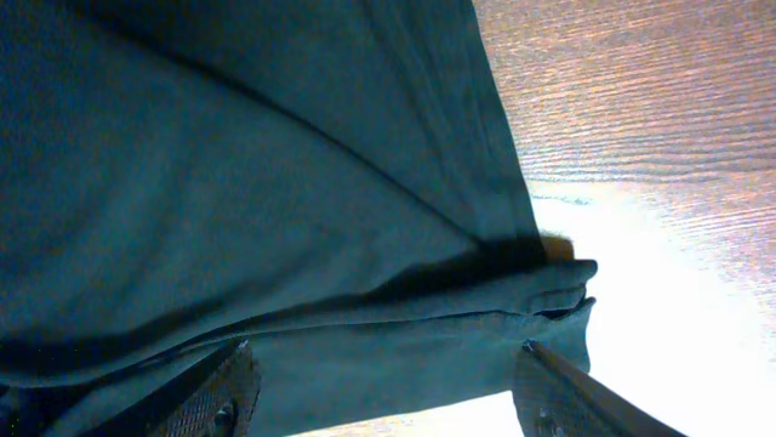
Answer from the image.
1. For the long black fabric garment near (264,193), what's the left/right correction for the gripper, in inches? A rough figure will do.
left by 3 in
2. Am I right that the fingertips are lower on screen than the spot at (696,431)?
no
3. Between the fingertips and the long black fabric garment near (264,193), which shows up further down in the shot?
the fingertips
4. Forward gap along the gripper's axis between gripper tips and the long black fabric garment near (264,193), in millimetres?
roughly 150 mm
